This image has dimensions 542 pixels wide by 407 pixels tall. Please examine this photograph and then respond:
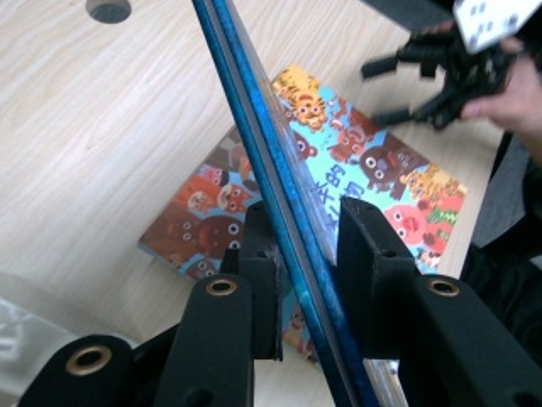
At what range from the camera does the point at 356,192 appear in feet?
1.271

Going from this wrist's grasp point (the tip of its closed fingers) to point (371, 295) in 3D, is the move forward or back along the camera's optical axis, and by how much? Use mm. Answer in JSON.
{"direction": "back", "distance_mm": 37}

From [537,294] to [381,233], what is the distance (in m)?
0.556

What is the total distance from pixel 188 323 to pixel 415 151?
41.8 cm

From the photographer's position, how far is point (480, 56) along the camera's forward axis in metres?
0.334

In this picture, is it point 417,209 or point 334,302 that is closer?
point 334,302

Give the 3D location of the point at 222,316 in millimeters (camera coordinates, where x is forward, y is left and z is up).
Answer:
(63, 8, -19)

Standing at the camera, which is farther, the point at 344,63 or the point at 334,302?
the point at 344,63

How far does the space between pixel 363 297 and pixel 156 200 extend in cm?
32.2

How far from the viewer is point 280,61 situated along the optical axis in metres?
0.466

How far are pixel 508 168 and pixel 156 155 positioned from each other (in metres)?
1.441

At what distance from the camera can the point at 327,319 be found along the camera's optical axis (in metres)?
0.077

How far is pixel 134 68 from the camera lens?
0.415m

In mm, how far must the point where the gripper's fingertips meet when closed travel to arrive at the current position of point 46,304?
242

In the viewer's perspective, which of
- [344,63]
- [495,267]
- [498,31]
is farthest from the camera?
[495,267]

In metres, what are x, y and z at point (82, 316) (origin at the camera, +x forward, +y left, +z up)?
(0.305, 0.156, -0.093)

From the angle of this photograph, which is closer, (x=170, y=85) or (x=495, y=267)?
(x=170, y=85)

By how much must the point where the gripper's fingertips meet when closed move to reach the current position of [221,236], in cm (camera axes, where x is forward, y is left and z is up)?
(22.2, 5.7, -2.3)

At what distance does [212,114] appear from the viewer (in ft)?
1.373

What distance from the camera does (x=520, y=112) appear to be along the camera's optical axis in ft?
1.211

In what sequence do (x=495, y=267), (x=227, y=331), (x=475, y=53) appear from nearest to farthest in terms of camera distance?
(x=227, y=331) → (x=475, y=53) → (x=495, y=267)

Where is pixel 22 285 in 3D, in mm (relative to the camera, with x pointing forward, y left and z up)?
(292, 196, -65)

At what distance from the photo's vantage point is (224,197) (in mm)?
350

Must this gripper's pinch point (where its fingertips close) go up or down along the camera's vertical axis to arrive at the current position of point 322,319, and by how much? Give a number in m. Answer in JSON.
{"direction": "down", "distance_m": 0.017}

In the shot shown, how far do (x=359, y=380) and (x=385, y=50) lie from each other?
0.529 m

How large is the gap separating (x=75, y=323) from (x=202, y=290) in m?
0.231

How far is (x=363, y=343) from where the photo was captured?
0.255 feet
